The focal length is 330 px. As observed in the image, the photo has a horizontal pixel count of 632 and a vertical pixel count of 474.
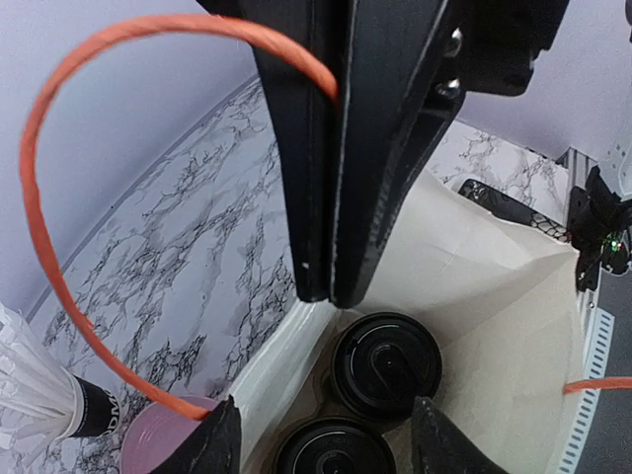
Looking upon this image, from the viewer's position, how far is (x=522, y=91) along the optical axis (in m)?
0.090

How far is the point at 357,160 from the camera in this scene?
0.058 metres

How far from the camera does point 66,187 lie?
461 mm

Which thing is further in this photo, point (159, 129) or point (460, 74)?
point (159, 129)

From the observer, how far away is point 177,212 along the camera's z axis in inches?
20.53

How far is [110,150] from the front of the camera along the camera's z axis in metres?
0.515

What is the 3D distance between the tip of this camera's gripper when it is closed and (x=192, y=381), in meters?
0.352

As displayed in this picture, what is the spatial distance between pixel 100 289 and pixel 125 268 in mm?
59

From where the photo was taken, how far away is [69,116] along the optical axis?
1.353 feet

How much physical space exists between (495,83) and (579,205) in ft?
1.722

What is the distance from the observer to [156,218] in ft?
1.706

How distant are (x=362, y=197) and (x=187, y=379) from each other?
0.409 m

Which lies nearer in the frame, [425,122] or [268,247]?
[425,122]

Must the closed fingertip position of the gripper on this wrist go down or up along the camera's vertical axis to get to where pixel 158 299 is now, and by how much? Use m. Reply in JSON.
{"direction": "down", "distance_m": 0.028}

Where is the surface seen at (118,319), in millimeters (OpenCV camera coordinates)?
(-304, 113, 428)

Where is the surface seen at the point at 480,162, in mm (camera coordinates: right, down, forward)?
(273, -140, 520)

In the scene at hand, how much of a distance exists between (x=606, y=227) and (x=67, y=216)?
880 mm

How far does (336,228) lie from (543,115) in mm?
679

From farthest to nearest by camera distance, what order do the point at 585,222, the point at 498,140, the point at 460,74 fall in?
the point at 498,140
the point at 585,222
the point at 460,74

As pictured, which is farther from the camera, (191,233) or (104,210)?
(104,210)

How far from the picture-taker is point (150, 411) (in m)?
0.335

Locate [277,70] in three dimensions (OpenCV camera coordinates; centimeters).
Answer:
(-0.8, -3.3, 5.8)

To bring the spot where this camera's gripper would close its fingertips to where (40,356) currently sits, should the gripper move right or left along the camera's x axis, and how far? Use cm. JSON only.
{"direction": "left", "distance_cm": 27.1}

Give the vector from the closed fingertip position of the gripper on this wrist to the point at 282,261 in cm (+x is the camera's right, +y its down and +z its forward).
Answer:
(-5.5, -2.9, 36.3)

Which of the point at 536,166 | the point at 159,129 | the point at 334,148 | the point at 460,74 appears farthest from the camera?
the point at 159,129

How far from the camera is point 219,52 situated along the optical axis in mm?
626
